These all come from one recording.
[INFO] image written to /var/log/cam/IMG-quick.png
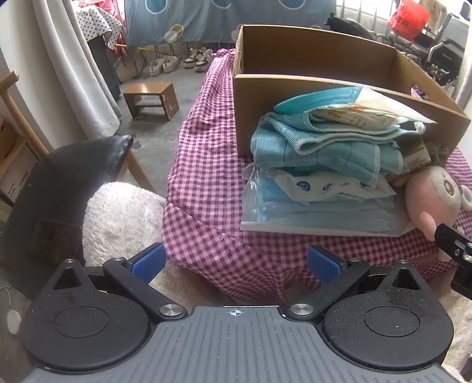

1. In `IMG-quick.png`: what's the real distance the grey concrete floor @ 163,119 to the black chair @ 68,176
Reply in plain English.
About 0.863 metres, straight-line.
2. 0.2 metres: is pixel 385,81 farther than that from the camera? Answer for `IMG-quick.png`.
yes
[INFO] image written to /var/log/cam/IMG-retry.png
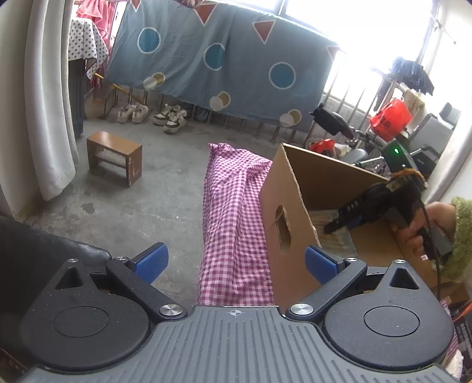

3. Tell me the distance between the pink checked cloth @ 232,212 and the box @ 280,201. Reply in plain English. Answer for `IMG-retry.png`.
It comes to 0.071 metres.
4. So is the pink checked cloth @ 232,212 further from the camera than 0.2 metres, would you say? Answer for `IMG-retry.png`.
yes
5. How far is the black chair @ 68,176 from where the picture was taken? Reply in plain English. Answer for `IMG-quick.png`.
0.374 metres or so.
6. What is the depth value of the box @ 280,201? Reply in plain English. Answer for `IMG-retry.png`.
The box @ 280,201 sits about 0.307 metres away.
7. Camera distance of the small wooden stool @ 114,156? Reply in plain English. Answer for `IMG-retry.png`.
Estimated at 0.977 metres.
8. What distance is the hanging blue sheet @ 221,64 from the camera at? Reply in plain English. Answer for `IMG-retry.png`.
I'd say 1.438 metres.
